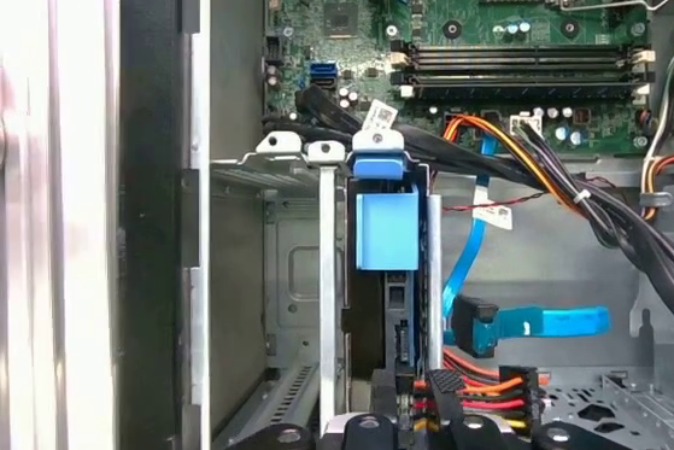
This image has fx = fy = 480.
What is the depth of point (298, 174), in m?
0.22
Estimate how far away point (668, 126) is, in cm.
29.4
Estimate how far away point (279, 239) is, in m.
0.32
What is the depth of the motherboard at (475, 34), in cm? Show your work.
True span ≈ 24.1 cm
Edges: (268, 34), (648, 34)
Apparent span = 648 − 268 = 380 px
Distance from the camera = focal length × true span ÷ apparent span = 480 × 24.1 ÷ 380 = 30.4 cm
